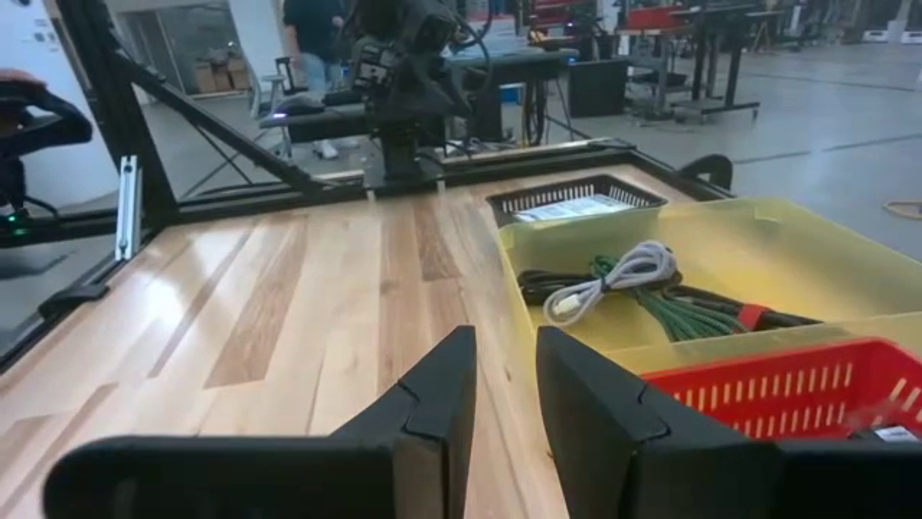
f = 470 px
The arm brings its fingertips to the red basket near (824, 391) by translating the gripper 7.3 inches right, 3.9 inches down and 4.6 inches forward.
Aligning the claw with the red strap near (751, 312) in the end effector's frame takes 7.6 inches right and 3.7 inches down.
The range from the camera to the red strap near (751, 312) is 13.0 inches.
